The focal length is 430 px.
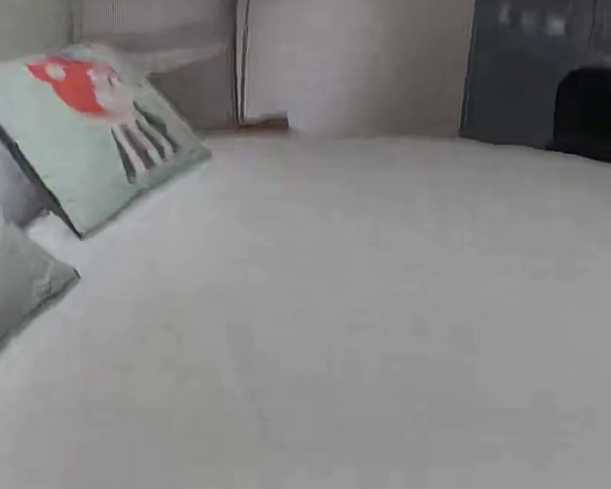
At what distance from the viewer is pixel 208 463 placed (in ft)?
0.879

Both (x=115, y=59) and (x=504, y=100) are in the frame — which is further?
(x=504, y=100)

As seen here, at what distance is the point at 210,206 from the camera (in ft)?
2.289

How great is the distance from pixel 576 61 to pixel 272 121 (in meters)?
1.861

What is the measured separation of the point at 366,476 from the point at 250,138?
99.2 cm

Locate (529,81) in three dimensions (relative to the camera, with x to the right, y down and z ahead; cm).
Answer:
(126.1, -105.5, 229.6)

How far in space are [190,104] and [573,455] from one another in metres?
2.183

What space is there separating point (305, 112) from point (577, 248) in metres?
2.317

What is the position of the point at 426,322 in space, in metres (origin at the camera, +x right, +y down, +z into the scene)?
(0.112, 0.071, 0.386)

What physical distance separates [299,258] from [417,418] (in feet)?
0.878

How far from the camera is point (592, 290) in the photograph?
1.361 ft

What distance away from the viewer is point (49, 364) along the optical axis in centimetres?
38.4

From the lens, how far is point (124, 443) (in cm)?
29.0

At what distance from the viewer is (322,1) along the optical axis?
92.37 inches

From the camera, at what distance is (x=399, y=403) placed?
30.0 centimetres

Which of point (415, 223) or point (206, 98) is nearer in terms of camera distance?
point (415, 223)

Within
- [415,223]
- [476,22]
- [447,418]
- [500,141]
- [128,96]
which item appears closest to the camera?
[447,418]

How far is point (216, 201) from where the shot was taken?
0.716 meters

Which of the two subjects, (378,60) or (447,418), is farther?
(378,60)

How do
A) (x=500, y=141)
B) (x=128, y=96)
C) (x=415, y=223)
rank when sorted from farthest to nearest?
(x=500, y=141) > (x=128, y=96) > (x=415, y=223)

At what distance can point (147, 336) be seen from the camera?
0.407 meters

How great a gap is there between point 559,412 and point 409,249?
288 millimetres

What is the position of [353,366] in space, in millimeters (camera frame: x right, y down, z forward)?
(38, 99, 340)
